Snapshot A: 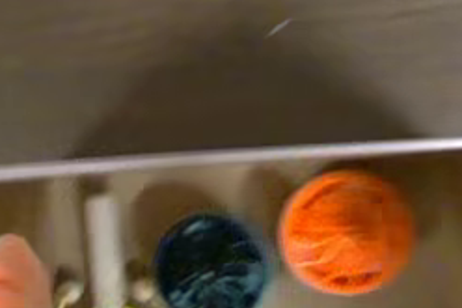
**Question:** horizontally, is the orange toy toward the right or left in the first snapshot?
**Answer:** right

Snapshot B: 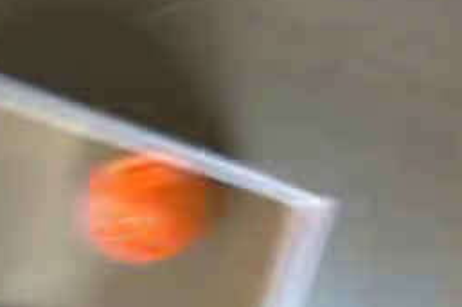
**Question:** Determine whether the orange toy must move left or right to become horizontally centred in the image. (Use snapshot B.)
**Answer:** right

